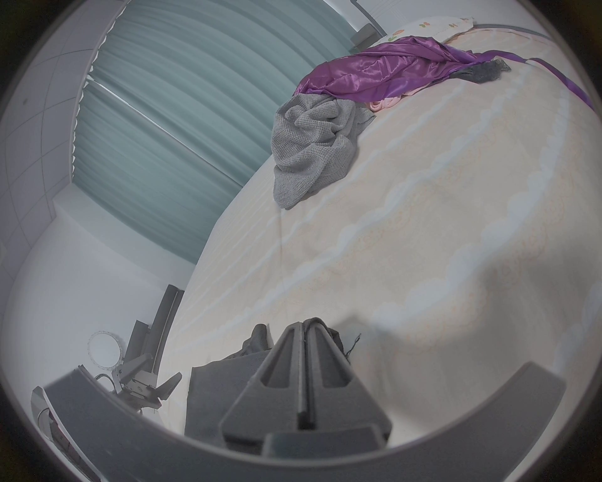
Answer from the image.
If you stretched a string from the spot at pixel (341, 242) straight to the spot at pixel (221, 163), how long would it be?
63.6 inches.
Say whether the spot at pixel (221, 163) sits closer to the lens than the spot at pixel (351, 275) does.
No.
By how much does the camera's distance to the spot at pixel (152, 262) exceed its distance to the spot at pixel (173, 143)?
24.8 inches.
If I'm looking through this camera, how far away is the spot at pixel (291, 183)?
9.4 inches.
